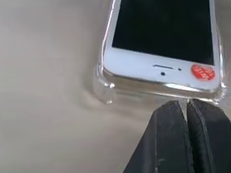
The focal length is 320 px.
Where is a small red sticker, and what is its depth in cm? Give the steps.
Pixel: (203, 72)
Endpoints: (191, 71), (214, 75)
Span in pixels = sqrt((214 - 191)**2 + (75 - 71)**2) = 23 px
Real span ~ 1.1 cm
Distance from the camera = focal length * real span / span in pixels = 320 * 1.1 / 23 = 15.3 cm
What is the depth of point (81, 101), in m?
0.127
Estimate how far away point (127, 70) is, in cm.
13.1
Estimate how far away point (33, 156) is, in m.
0.105
